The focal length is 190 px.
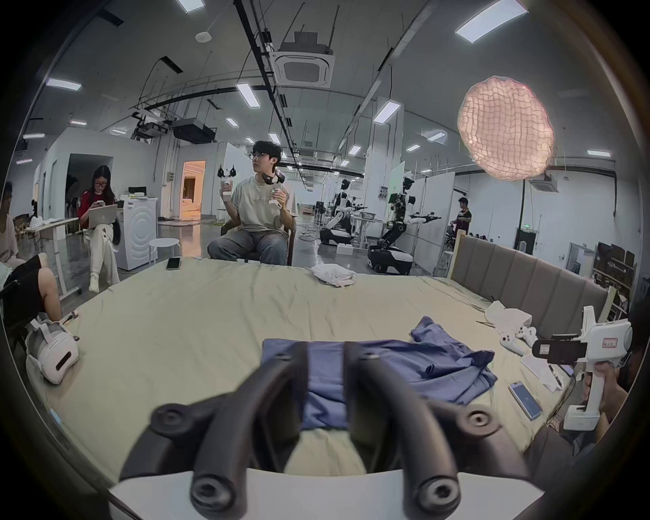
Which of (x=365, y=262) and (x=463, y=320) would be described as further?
(x=365, y=262)

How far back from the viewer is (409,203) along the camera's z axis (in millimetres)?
2520

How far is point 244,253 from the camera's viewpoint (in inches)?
50.26

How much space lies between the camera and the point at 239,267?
3.184ft

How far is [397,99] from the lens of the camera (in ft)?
14.650

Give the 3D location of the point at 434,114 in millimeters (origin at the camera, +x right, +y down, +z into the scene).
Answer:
(3684, -4938, 4554)

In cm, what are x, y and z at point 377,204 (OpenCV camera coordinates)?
(164.2, -173.9, 571.9)

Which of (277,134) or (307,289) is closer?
(307,289)

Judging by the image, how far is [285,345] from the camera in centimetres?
46.0

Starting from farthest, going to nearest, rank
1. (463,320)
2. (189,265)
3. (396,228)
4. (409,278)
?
(396,228) → (409,278) → (189,265) → (463,320)

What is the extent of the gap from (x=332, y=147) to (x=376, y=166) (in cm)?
247.4

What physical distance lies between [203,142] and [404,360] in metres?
8.168

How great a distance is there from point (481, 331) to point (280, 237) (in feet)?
4.409

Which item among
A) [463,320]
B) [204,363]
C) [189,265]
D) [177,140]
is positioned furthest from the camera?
[177,140]

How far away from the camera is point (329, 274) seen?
37.57 inches

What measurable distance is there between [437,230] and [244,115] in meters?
7.332

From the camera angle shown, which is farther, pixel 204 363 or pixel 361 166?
pixel 361 166

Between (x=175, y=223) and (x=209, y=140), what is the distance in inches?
127.89

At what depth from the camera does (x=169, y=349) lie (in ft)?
1.114

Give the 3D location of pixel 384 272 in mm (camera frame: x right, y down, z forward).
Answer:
(889, 185, 2793)

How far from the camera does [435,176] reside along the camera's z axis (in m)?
2.851

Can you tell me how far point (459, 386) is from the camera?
323 millimetres

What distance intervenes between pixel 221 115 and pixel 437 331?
8.259 m
